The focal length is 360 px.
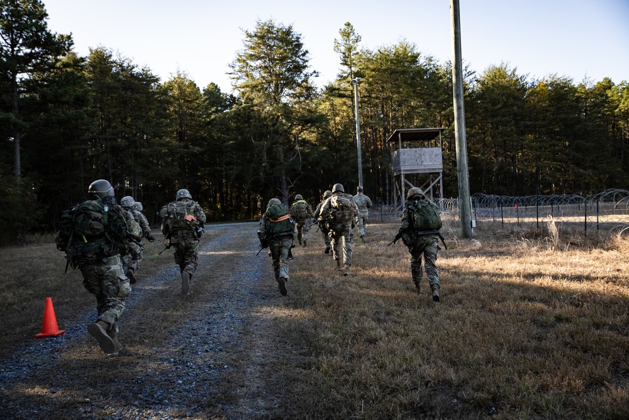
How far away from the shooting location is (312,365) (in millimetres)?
3934

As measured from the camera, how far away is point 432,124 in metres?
36.2

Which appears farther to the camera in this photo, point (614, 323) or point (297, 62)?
point (297, 62)

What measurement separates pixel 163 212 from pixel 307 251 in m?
5.77

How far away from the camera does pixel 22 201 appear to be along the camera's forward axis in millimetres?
18391

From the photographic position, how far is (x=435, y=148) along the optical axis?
2314 cm

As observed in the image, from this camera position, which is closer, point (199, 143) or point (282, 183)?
point (282, 183)

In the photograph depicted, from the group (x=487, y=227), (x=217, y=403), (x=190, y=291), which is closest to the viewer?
(x=217, y=403)

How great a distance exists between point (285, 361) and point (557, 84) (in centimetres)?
4974

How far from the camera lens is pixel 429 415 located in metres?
2.97

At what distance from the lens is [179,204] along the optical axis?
313 inches

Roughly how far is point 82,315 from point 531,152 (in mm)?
44562

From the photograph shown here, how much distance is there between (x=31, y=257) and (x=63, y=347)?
36.6 ft

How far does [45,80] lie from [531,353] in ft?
81.1

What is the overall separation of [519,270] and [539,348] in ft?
13.5

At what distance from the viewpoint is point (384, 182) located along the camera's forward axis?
4053 centimetres

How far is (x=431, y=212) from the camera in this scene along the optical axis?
255 inches

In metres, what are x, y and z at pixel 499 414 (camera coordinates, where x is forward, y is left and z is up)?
(2.86, -1.47, -1.63)

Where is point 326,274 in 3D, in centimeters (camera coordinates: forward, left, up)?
(851, -29, -154)

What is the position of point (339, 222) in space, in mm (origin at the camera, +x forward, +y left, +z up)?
(8961, -620, -314)

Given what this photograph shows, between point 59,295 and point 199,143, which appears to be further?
point 199,143

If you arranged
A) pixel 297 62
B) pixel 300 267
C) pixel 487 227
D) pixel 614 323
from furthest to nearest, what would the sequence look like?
pixel 297 62 → pixel 487 227 → pixel 300 267 → pixel 614 323

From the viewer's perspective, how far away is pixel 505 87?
3944 centimetres
